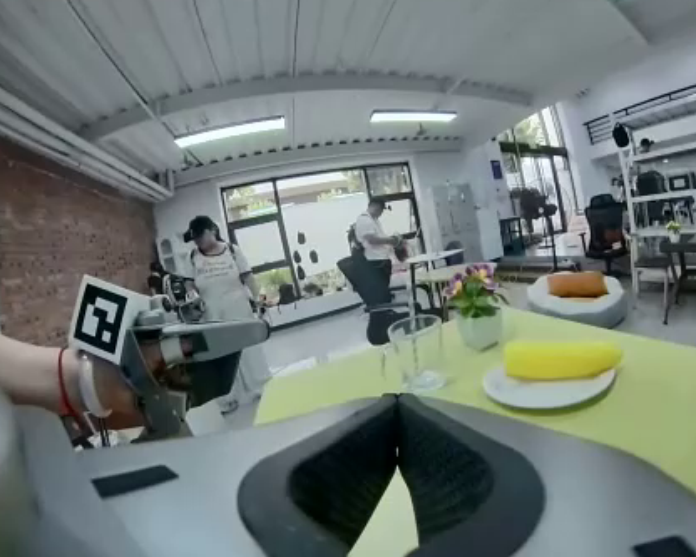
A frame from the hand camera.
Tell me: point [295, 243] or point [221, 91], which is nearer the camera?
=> point [221, 91]
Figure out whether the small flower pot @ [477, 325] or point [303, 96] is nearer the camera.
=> the small flower pot @ [477, 325]
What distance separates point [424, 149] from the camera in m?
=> 4.17 m
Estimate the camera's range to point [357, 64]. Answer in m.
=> 2.12 m
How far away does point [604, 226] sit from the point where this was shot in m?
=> 2.01 m
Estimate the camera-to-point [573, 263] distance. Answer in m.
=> 2.61 m
